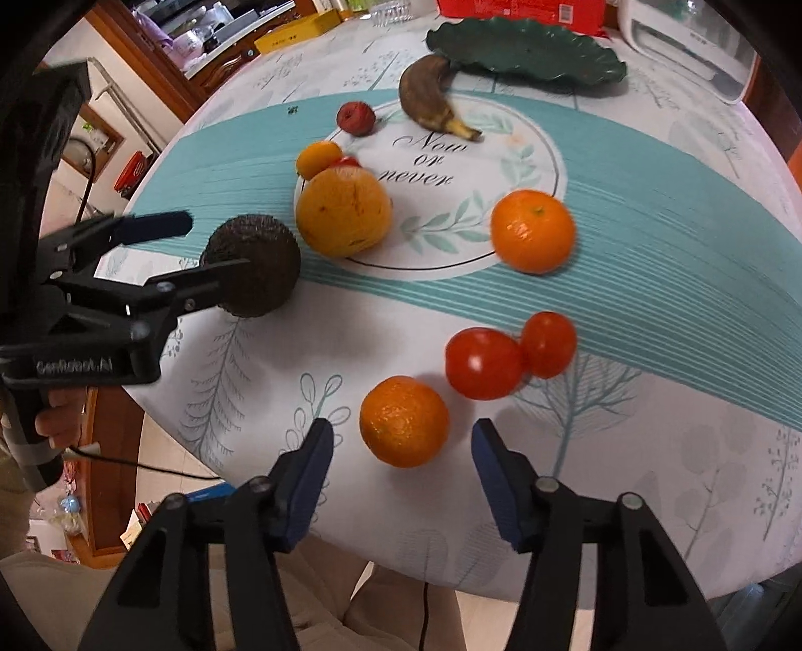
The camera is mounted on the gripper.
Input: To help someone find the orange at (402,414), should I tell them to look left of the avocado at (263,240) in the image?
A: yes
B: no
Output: B
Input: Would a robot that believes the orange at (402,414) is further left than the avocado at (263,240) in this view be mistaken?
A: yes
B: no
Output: A
